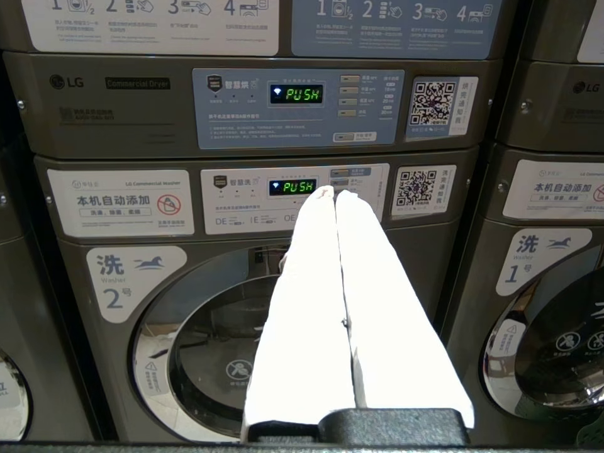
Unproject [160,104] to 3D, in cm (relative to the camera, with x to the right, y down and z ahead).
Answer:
(-17.7, -15.2, 51.3)

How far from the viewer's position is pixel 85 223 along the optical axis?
0.583 meters

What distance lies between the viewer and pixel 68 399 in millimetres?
784

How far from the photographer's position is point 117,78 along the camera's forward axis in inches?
19.34

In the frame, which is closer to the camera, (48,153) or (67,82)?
(67,82)

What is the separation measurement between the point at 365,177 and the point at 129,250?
37.1cm

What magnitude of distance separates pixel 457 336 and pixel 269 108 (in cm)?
62.9

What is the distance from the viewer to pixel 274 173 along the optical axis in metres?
0.589

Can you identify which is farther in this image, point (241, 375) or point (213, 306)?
point (241, 375)

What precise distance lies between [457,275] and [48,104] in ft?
2.434

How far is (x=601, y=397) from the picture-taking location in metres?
0.986

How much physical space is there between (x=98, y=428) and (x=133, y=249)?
1.662 ft

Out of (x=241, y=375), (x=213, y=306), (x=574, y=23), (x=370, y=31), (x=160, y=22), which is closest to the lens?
(x=160, y=22)

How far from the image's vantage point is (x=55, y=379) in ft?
2.463

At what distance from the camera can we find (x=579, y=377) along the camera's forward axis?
959mm

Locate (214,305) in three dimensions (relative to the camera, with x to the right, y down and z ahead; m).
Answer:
(-0.152, 0.136, 0.708)

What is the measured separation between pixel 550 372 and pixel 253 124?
34.50 inches

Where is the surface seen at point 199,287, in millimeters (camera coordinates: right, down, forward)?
(-169, 100, 678)

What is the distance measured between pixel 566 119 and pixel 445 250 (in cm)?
27.9

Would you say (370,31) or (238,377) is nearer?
(370,31)

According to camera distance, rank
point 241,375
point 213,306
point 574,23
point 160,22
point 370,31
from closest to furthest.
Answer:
point 160,22
point 370,31
point 574,23
point 213,306
point 241,375

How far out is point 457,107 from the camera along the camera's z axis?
60.7cm

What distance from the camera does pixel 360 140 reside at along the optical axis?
59.2cm
